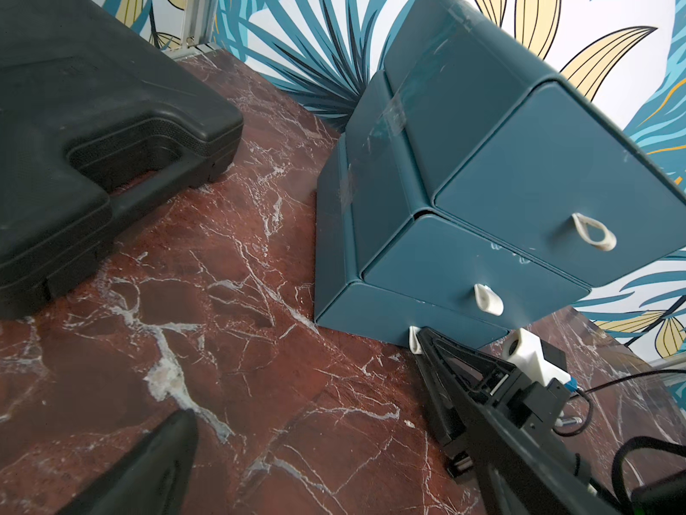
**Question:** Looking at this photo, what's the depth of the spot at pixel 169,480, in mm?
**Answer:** Roughly 81 millimetres from the viewpoint.

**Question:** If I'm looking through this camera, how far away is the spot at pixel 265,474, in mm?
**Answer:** The depth is 185 millimetres.

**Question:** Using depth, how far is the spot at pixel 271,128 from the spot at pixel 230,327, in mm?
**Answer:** About 297 millimetres, straight-line.

